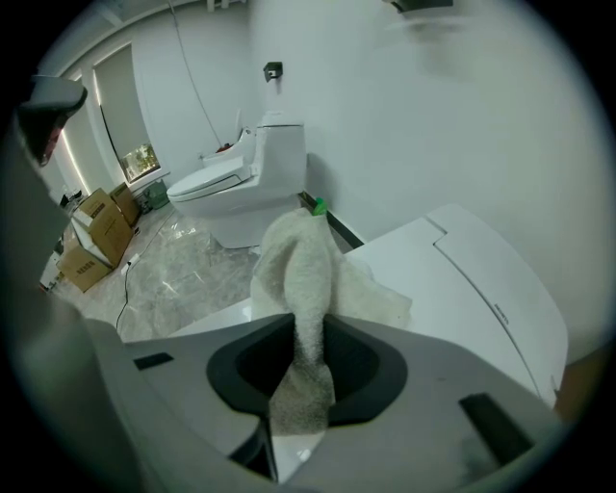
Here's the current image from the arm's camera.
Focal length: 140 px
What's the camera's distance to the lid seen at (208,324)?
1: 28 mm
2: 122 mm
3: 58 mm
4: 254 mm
2
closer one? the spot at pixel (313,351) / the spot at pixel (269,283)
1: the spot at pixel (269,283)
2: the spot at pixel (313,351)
2
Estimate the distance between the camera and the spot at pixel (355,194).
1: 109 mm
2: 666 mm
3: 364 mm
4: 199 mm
2
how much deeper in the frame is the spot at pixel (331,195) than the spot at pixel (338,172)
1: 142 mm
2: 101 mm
1
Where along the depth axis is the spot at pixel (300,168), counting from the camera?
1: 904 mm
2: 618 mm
2
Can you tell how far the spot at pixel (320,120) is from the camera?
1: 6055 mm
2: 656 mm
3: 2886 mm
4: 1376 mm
2
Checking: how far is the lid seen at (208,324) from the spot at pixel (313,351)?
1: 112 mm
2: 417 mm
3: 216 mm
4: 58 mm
1
